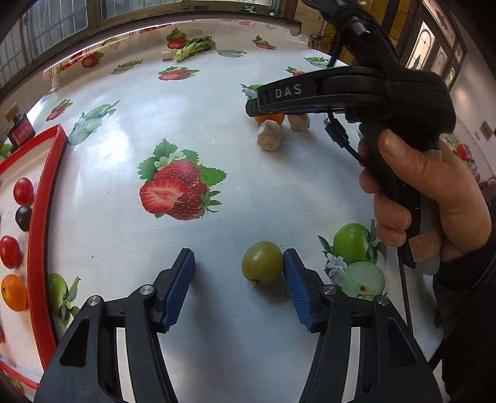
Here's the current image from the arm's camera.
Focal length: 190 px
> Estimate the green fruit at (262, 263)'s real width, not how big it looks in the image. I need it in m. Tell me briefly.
My estimate is 0.025 metres.
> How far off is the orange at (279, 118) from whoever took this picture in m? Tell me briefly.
I'd estimate 0.192 metres.
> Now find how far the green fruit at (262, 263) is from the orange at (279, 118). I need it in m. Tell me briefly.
roughly 0.157 metres
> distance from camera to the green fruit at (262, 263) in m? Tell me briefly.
0.108 metres or so.
